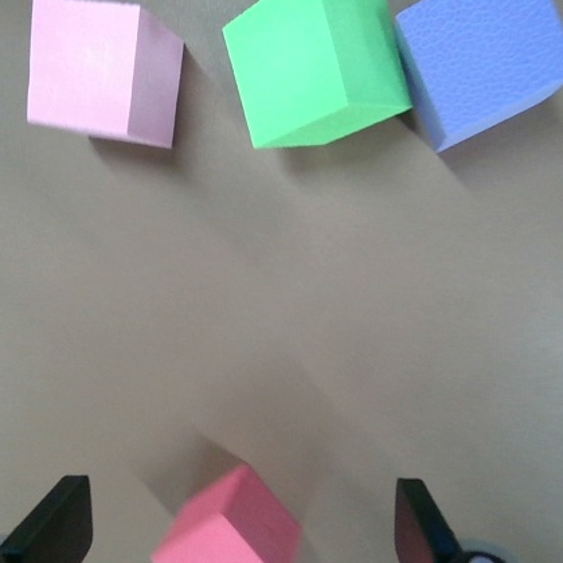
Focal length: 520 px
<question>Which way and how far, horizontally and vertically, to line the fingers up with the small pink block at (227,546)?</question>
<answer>1.8 cm to the left, 8.5 cm down</answer>
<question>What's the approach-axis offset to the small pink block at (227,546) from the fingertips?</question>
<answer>12.8 cm</answer>
